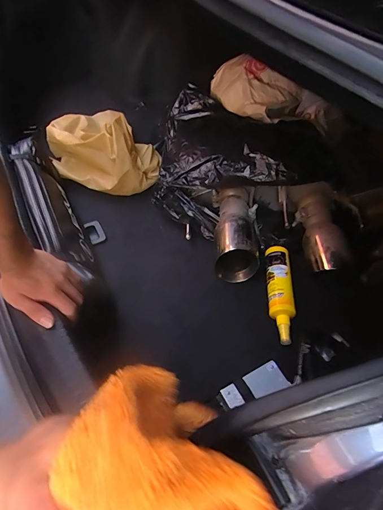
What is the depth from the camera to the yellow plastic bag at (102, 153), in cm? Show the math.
Edges: (50, 158), (160, 158)
Actual size across the line of sight ≈ 29.9 cm
Size in pixels = 160 - 50 = 110 px
Focal length ≈ 330 px
Depth = focal length * actual size / size in pixels = 330 * 29.9 / 110 = 89.7 cm
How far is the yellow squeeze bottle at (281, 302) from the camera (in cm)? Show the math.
Edges: (276, 245), (285, 345)
Actual size across the line of sight ≈ 22.8 cm
Size in pixels = sqrt((285 - 276)^2 + (345 - 245)^2) = 100 px
Depth = focal length * actual size / size in pixels = 330 * 22.8 / 100 = 75.2 cm
